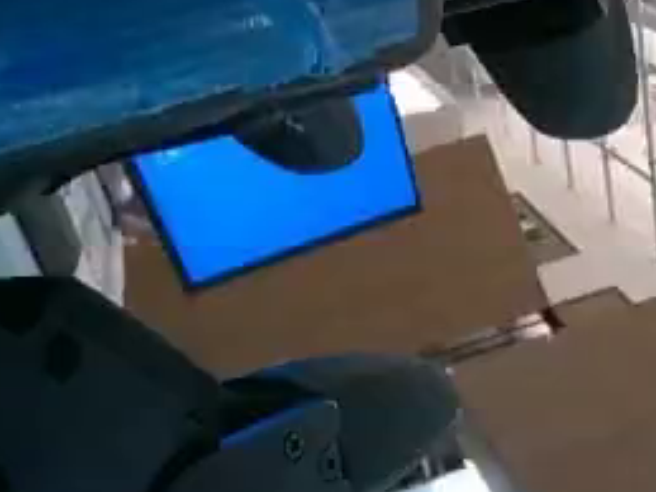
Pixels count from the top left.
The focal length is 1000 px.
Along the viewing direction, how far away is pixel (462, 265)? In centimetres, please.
The depth is 300.3 centimetres.
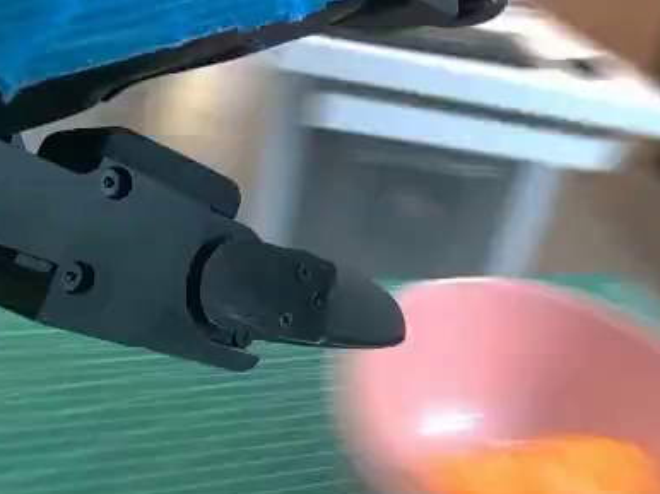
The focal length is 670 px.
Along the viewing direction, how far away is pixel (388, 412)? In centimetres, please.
The depth is 32.0 centimetres.
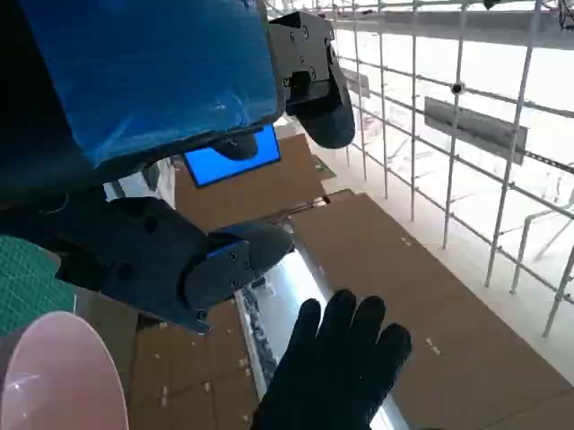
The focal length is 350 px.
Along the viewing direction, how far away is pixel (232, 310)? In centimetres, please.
The depth is 298.5 centimetres.
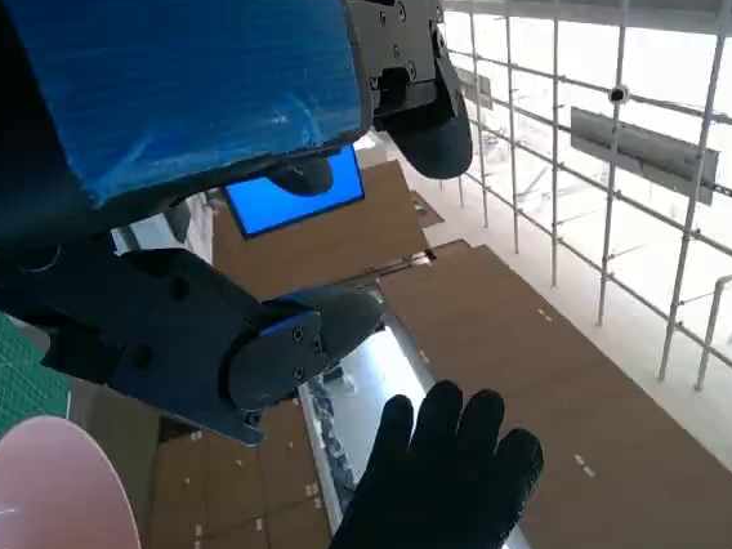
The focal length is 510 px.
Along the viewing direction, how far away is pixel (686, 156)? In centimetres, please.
The depth is 281.0 centimetres.
